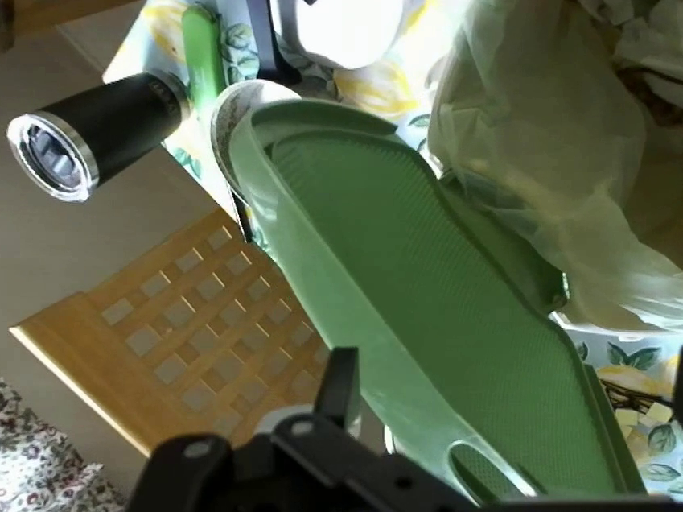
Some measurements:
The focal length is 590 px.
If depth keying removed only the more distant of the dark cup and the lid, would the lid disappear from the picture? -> No.
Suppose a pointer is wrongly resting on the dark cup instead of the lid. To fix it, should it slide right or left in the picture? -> Right.
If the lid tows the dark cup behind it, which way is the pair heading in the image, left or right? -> Right.
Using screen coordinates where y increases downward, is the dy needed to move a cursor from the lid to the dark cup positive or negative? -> Negative.
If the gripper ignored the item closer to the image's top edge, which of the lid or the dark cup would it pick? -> The lid.
